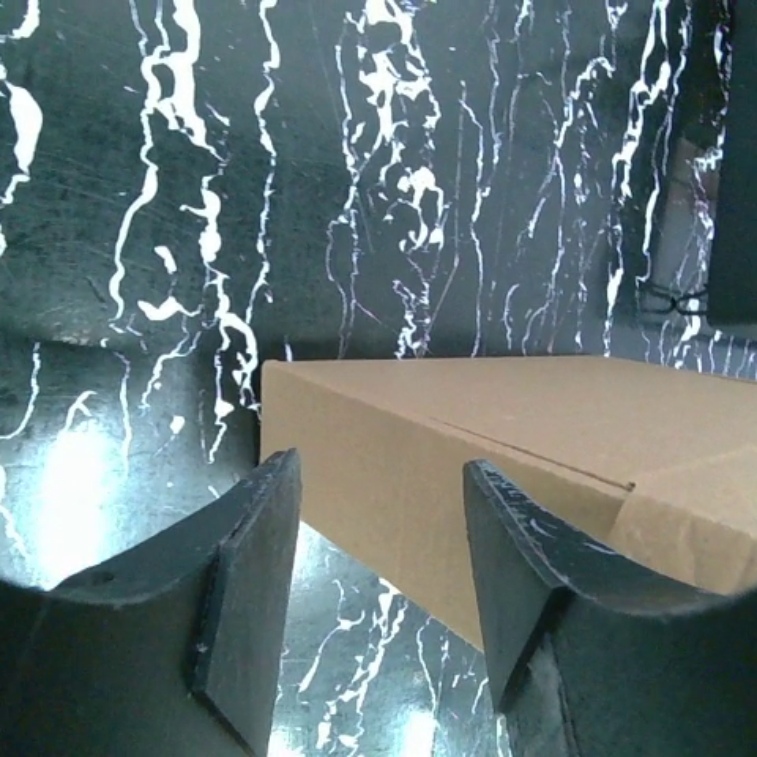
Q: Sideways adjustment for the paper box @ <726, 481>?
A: Right 81 millimeters
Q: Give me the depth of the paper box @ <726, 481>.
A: Around 144 millimeters
